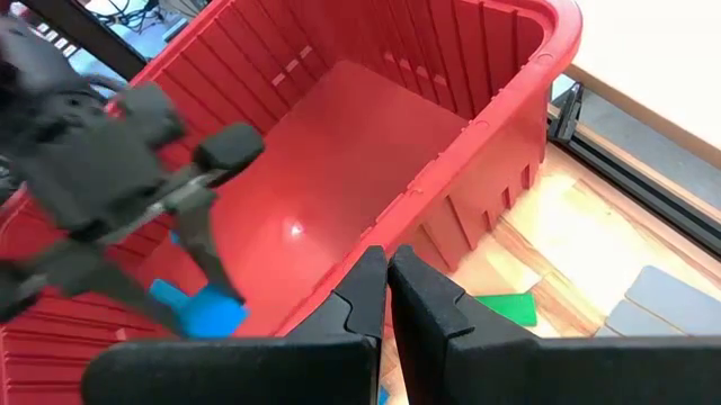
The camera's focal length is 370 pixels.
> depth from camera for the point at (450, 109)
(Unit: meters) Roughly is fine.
Its depth is about 0.43 meters.
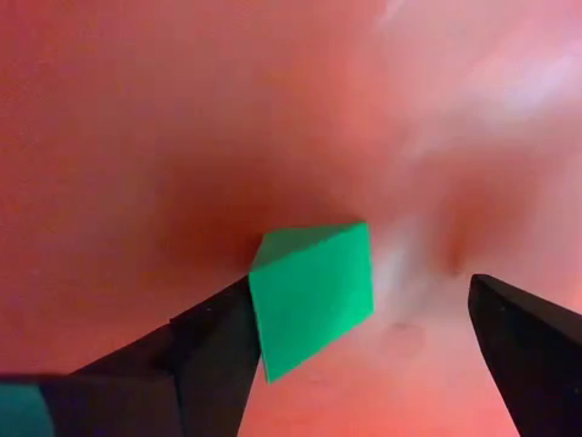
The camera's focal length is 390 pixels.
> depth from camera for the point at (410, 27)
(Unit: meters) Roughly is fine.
Its depth is about 0.10 meters.
